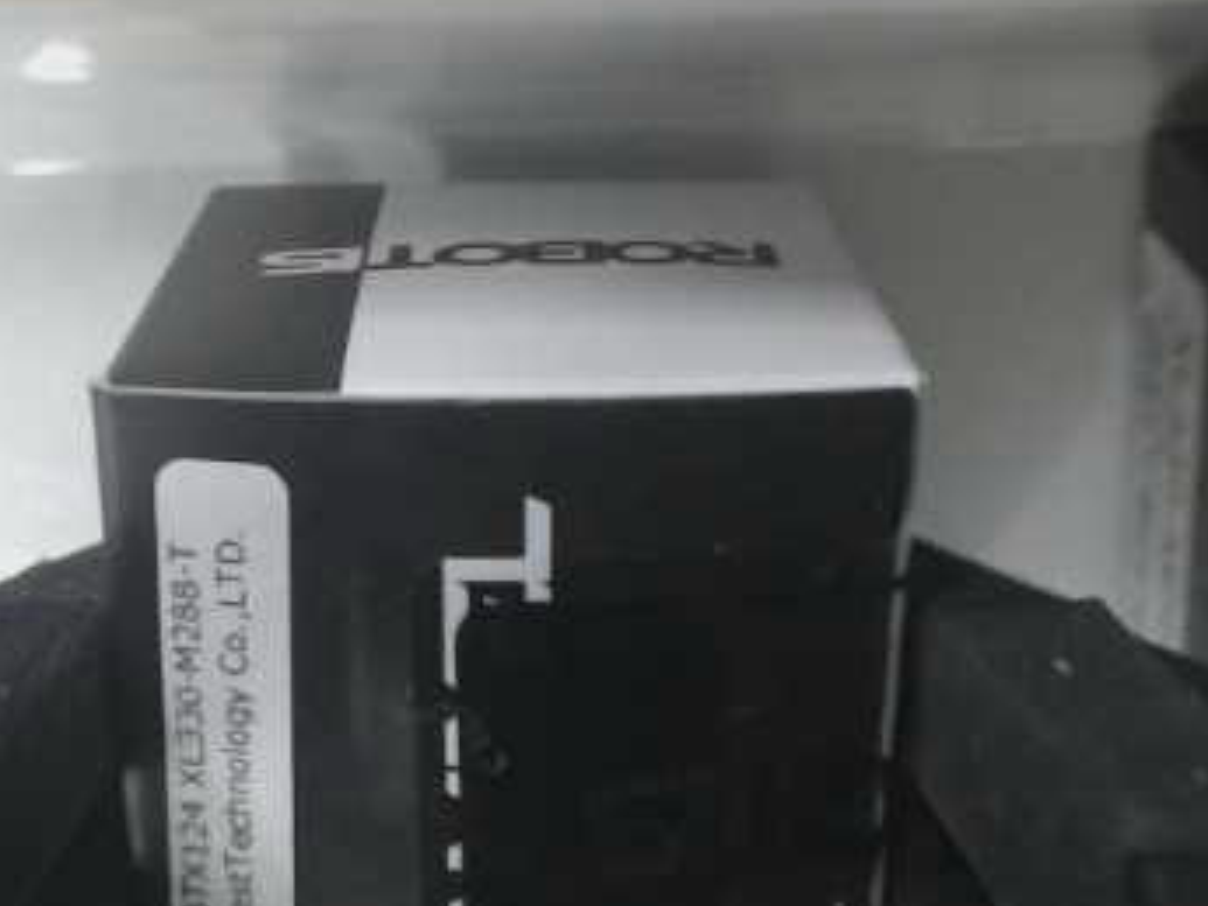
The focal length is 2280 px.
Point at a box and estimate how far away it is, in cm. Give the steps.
Position in the image: (509, 484)
Edge pixels: (127, 713), (884, 713)
Apparent span = 884 - 127 = 757 px
Actual span ≈ 4.3 cm
Depth = focal length × actual span / apparent span = 2280 × 4.3 / 757 = 13.0 cm
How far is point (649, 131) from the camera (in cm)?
18.0
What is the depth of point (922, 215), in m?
0.182
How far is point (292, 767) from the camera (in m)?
0.132
